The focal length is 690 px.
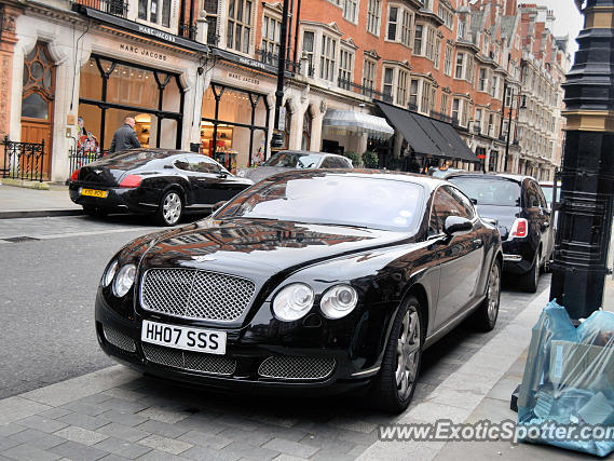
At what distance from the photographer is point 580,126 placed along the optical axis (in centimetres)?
426

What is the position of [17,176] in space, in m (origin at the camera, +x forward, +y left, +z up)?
(18.44, 7.79, 1.45)

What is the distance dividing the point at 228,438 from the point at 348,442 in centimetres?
66

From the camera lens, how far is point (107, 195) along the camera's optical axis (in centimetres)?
1272

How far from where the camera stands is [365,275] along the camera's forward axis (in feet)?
13.1

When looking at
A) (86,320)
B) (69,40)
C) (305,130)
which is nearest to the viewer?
(86,320)

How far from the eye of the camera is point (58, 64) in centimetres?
1954

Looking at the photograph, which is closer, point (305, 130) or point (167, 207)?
point (167, 207)

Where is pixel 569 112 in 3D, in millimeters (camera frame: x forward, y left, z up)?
(4334, -1633, 733)

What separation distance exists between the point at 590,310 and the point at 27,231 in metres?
9.09

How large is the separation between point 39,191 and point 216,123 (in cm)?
1119

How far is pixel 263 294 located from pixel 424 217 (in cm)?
182

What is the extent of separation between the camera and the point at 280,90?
22721mm

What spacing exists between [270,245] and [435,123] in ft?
149

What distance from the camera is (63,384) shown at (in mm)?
4295

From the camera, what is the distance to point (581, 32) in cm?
434

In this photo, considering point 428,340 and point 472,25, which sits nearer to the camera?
point 428,340

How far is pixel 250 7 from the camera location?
28444 millimetres

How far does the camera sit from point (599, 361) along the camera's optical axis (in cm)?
364

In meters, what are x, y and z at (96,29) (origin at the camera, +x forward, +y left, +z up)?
(20.41, 6.26, 5.97)

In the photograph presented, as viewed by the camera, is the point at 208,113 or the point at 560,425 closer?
the point at 560,425

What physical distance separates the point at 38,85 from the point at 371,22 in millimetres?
25127

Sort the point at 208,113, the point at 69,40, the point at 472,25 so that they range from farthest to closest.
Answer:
the point at 472,25, the point at 208,113, the point at 69,40
